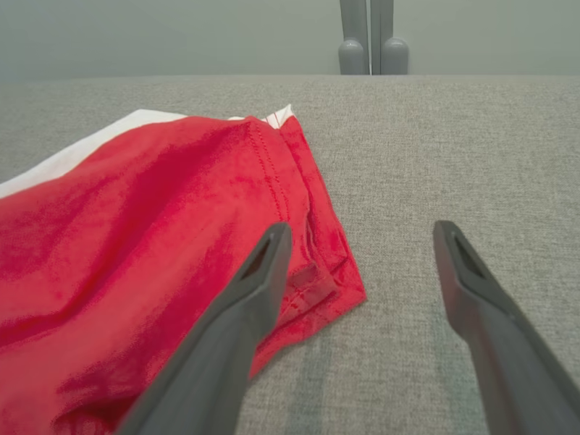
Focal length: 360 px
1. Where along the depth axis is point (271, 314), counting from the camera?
About 0.088 m.
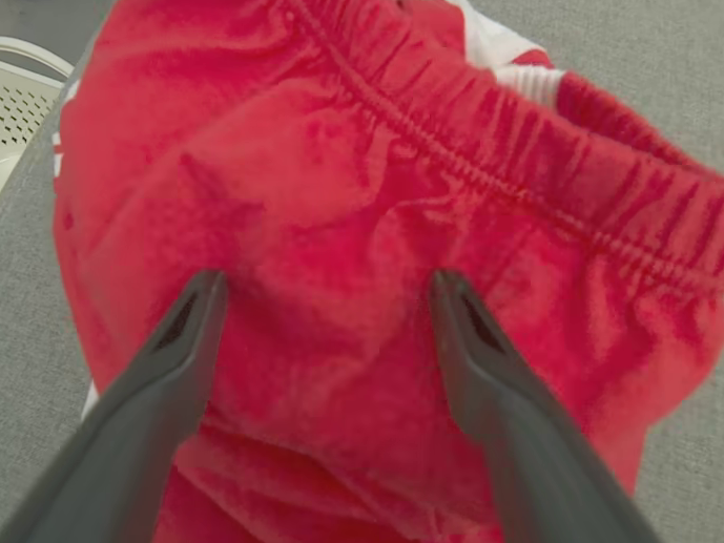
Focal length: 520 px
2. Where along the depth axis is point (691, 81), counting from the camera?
About 0.254 m.
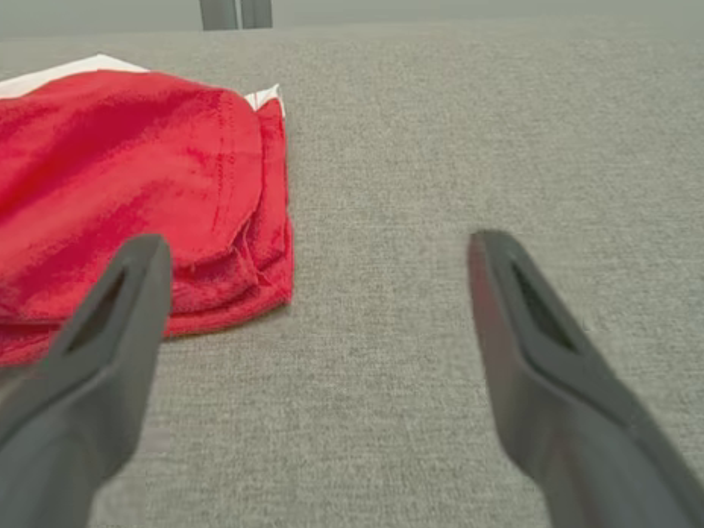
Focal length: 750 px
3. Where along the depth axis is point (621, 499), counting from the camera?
About 0.072 m.
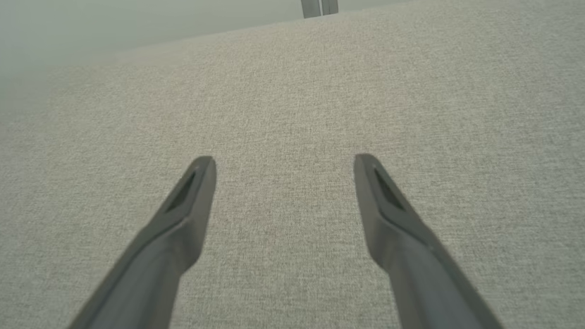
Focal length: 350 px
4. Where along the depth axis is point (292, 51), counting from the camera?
About 0.355 m.
